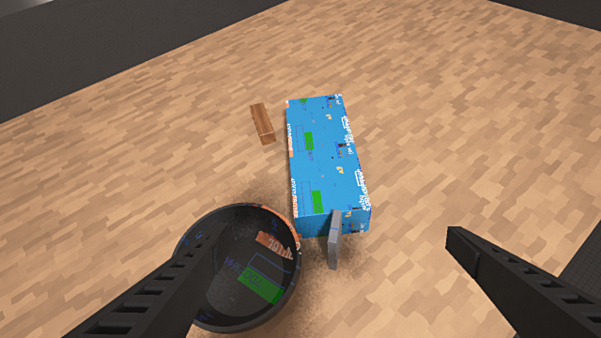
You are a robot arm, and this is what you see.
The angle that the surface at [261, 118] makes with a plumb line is 90°.
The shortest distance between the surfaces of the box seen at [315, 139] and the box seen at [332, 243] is 0.2 in.
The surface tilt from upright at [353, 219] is 0°.
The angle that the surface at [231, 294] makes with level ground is 0°.
